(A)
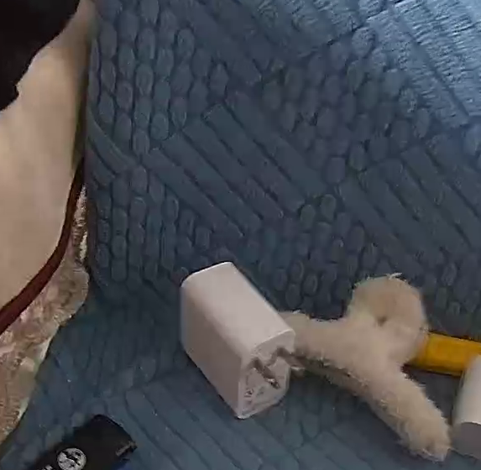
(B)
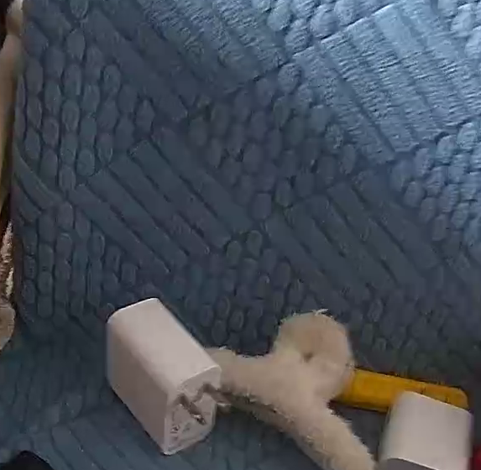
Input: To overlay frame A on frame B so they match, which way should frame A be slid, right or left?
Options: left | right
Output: left
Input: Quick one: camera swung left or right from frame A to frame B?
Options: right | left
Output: right
